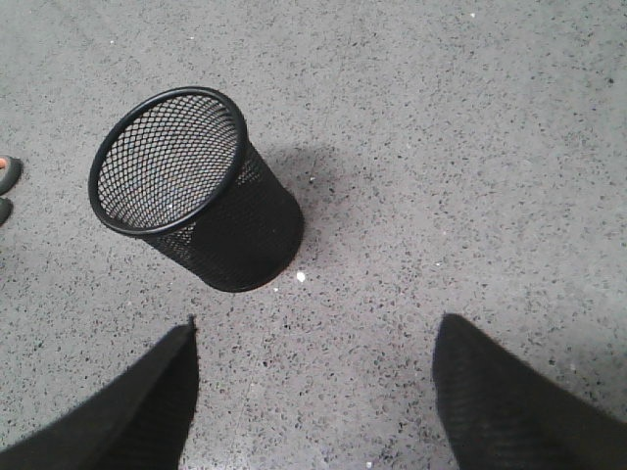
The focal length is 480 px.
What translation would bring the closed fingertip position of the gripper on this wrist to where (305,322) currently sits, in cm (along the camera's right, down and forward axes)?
(-0.8, 2.6, 16.5)

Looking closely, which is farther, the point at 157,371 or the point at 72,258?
the point at 72,258

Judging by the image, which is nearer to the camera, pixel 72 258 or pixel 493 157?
pixel 493 157

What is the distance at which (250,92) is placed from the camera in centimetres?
38.5

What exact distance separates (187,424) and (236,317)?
7.75 inches

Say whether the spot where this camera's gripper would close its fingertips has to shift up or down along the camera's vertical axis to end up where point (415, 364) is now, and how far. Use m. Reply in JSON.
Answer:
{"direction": "down", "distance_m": 0.042}

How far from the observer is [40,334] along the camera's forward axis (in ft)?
1.107

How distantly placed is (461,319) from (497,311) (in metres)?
0.157

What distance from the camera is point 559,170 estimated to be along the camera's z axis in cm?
27.7

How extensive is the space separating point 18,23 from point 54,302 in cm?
38.5

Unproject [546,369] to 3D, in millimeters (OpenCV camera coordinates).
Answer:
(110, 70, 234)

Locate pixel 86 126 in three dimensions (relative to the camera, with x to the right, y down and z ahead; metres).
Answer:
(-0.204, -0.087, 0.428)

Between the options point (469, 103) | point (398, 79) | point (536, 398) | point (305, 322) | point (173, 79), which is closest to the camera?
point (536, 398)

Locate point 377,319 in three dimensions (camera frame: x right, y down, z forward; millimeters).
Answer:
(34, 53, 270)

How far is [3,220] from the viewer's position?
0.403 m

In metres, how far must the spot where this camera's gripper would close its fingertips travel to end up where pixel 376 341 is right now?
0.155

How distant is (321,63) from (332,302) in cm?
19.6

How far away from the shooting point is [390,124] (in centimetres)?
32.9

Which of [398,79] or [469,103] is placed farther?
[398,79]

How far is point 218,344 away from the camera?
0.292 m

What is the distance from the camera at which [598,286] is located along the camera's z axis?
9.58 inches

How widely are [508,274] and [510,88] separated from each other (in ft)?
0.420

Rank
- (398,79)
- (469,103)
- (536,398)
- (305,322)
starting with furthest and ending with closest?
(398,79), (469,103), (305,322), (536,398)

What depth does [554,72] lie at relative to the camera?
308 millimetres

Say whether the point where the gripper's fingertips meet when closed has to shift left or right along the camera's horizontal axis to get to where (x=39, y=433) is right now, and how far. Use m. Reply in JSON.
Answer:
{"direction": "left", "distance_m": 0.042}

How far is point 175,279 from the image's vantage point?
1.062ft

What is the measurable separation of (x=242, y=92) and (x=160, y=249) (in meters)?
0.183
